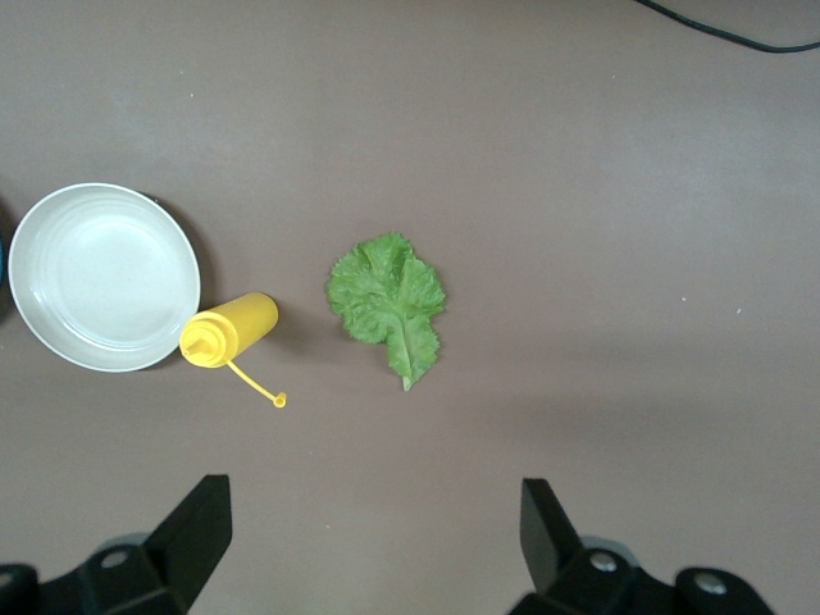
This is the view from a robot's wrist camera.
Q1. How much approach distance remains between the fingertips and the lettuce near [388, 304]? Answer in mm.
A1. Roughly 370 mm ahead of the tips.

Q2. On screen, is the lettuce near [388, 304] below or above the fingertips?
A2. The lettuce near [388, 304] appears above the fingertips in the image.

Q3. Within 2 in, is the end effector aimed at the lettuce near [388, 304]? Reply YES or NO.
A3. YES

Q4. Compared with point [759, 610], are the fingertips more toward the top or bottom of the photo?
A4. The fingertips are closer to the top edge than point [759, 610].

